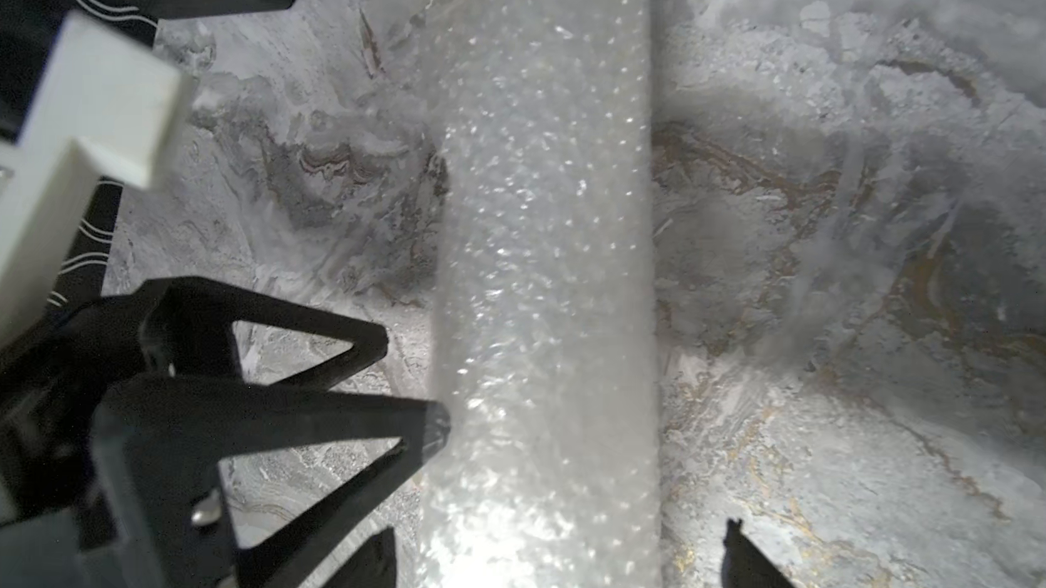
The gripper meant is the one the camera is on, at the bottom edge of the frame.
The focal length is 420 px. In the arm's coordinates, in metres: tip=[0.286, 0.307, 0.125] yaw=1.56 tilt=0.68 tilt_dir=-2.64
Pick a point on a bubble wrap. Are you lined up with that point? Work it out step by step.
Bubble wrap: pixel (541, 247)
Going straight down, the gripper lands at: (657, 465)
Gap right in the picture ≈ -0.030 m
Gap up in the picture ≈ 0.084 m
Picture right, in the arm's axes = (cos(yaw), sin(yaw)) = (cos(1.56), sin(1.56)) = (0.011, 1.000)
Picture up, in the arm's axes = (-sin(yaw), cos(yaw)) = (-1.000, 0.011)
Move = gap right × picture right + gap up × picture up = -0.030 × (0.011, 1.000) + 0.084 × (-1.000, 0.011) = (-0.084, -0.029) m
New position = tip + move = (0.286, 0.307) + (-0.084, -0.029) = (0.202, 0.278) m
Length of the move = √((-0.084)² + (-0.029)²) = 0.089 m
Lined up (within 0.02 m)? 0.089 ≥ 0.02, so no
